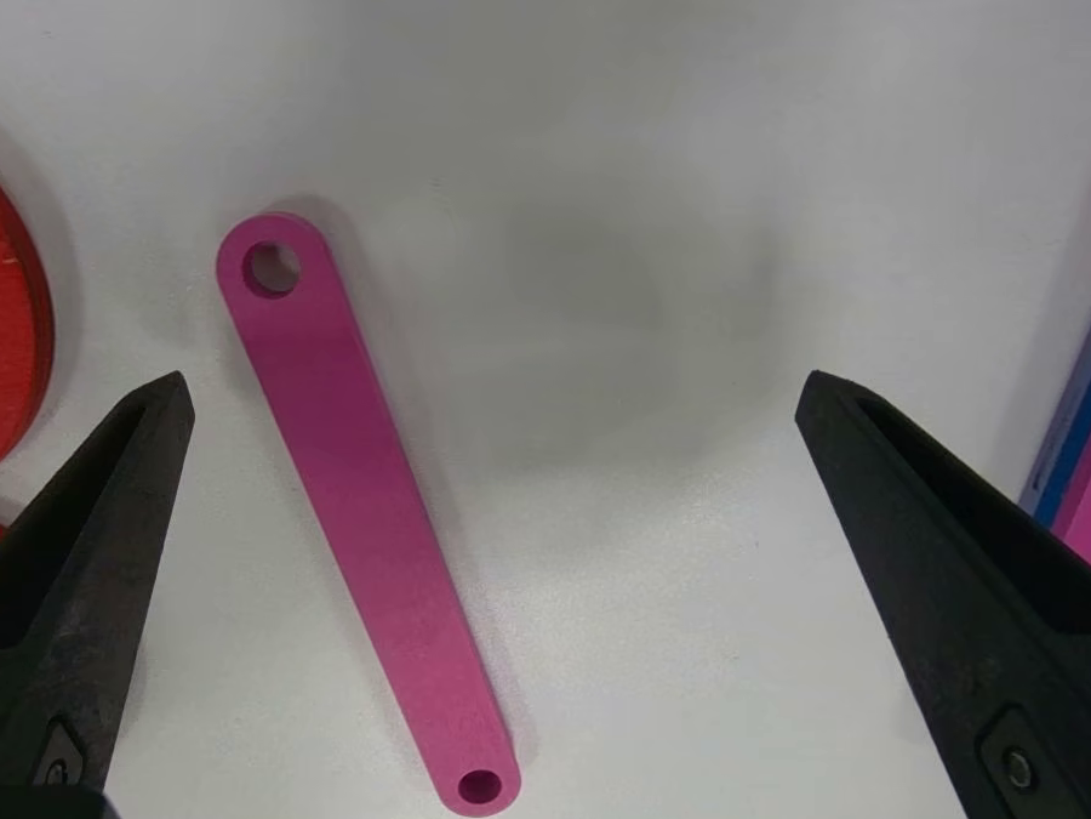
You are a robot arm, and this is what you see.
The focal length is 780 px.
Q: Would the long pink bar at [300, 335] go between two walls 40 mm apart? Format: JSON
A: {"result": true}
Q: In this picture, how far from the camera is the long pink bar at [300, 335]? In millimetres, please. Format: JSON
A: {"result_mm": 128}
